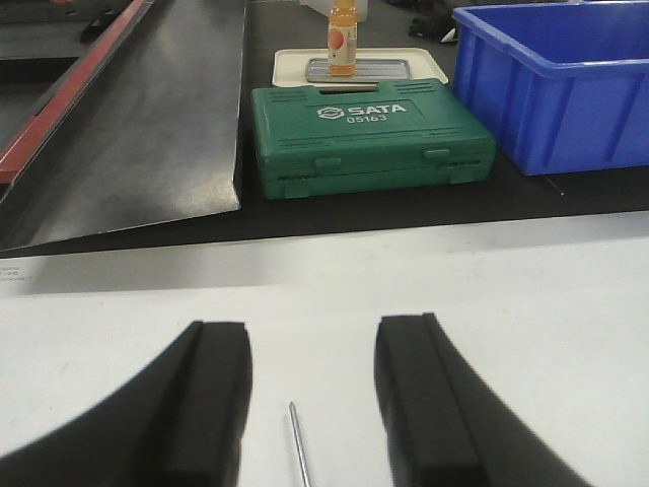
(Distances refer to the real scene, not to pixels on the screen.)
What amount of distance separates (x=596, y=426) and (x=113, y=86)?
1.014 m

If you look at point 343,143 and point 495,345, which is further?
point 343,143

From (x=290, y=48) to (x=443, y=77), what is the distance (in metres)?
0.426

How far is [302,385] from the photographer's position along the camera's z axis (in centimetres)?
50.6

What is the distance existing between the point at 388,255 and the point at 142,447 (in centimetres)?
61.7

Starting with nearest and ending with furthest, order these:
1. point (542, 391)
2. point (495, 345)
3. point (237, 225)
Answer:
point (542, 391), point (495, 345), point (237, 225)

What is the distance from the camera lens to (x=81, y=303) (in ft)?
1.975

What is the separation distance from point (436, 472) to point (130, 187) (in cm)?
68.7

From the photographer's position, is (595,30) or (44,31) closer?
(595,30)

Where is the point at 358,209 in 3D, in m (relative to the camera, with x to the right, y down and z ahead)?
(0.066, -0.018, 0.726)

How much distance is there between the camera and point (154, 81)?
105.3 centimetres

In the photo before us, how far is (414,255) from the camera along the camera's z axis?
2.212 feet

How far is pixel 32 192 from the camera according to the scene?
69.7 cm

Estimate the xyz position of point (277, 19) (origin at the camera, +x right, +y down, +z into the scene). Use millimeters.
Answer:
(-112, -631, 1566)

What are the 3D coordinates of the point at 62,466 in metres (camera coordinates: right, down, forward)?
(-0.033, 0.032, 0.066)

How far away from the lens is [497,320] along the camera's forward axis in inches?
22.68

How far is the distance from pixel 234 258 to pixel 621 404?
46.1cm

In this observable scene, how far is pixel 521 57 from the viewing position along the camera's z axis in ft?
2.289

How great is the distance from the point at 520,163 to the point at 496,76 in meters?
0.153

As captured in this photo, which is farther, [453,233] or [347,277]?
[453,233]

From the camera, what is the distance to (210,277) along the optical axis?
640mm

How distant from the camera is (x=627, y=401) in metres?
0.488

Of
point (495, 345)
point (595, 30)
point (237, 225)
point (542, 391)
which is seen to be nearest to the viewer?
point (542, 391)
